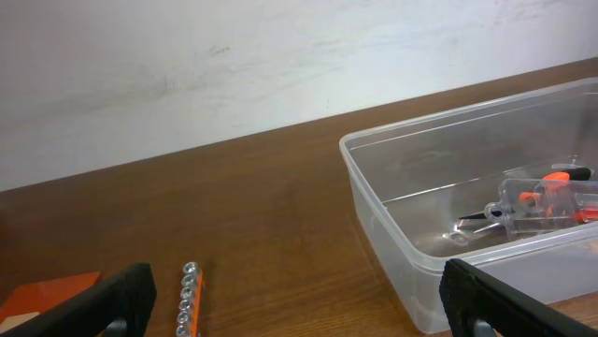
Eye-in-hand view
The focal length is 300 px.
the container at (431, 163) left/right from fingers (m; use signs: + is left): -0.15
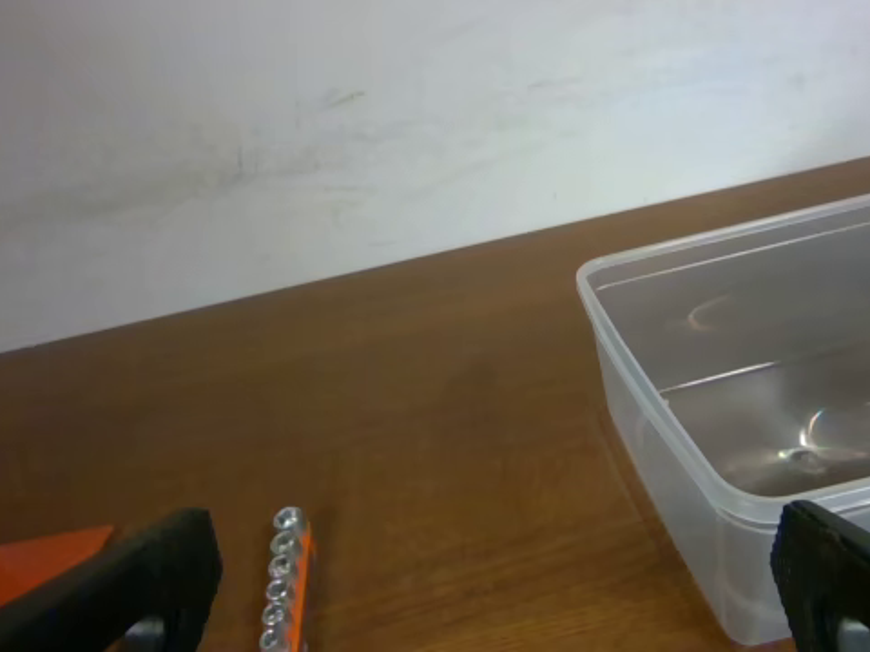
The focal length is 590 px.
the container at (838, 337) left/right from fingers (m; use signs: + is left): -0.22
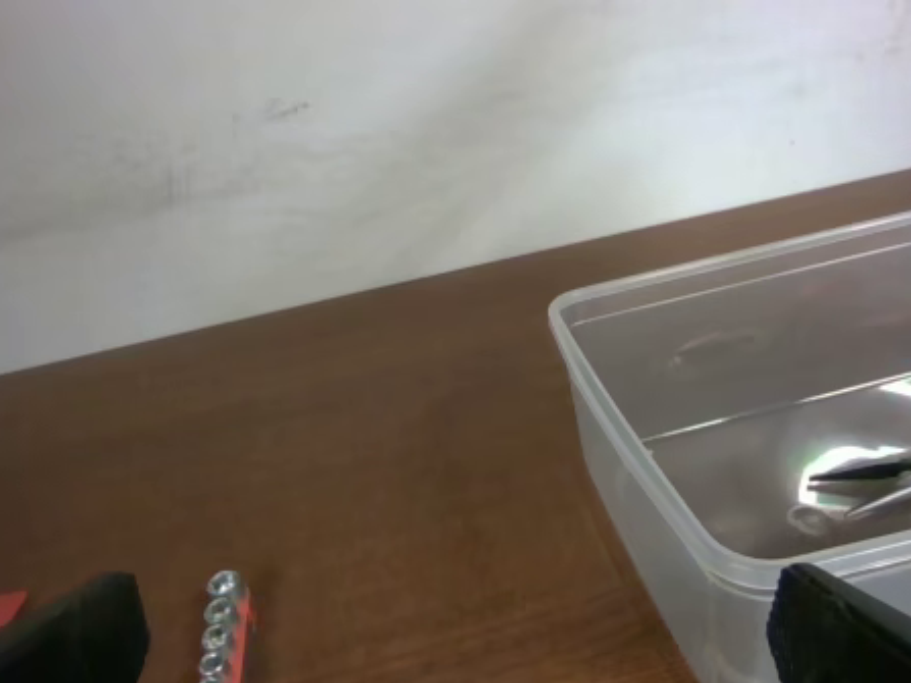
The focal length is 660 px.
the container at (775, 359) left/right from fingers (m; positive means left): -0.17
